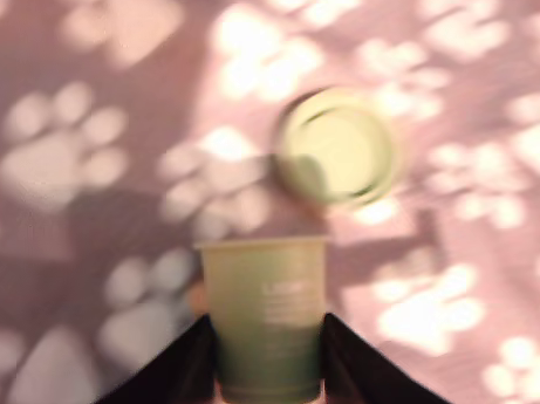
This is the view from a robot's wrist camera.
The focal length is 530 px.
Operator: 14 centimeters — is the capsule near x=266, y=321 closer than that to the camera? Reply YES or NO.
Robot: YES
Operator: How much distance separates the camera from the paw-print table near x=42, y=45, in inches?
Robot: 6 inches
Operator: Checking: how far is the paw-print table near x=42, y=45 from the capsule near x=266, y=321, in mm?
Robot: 95 millimeters
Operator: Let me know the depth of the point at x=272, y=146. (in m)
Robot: 0.16 meters
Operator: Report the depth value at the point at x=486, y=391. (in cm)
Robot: 16 centimeters
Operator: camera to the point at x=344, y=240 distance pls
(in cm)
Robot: 16 centimeters
